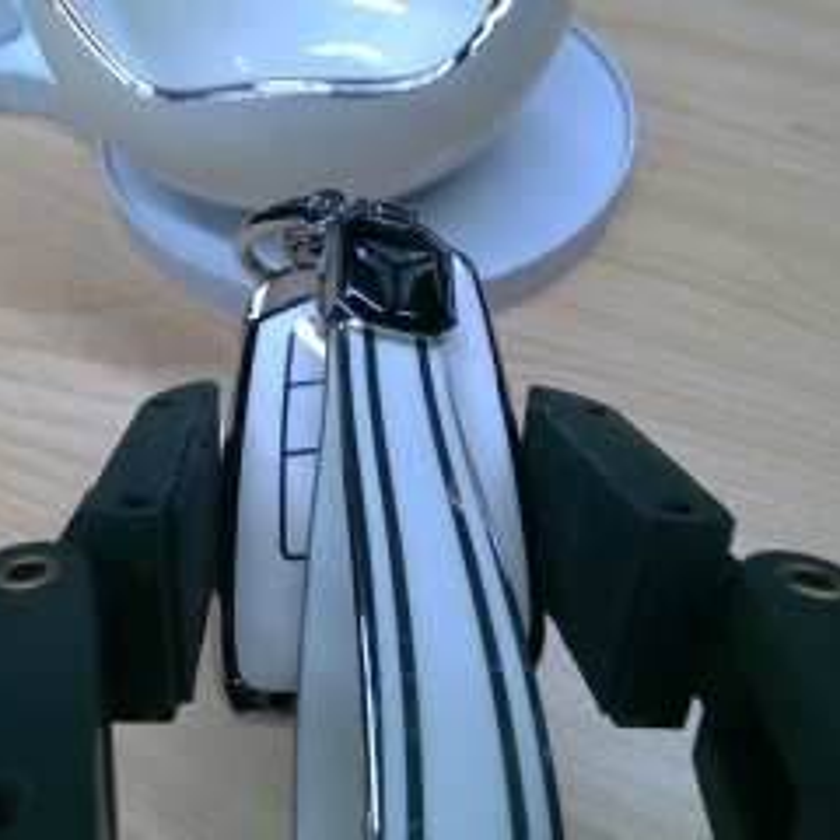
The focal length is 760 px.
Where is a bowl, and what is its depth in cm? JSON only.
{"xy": [267, 99], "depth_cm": 15.3}
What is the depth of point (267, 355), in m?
0.113
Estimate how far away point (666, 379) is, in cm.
19.6
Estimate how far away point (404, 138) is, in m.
0.164
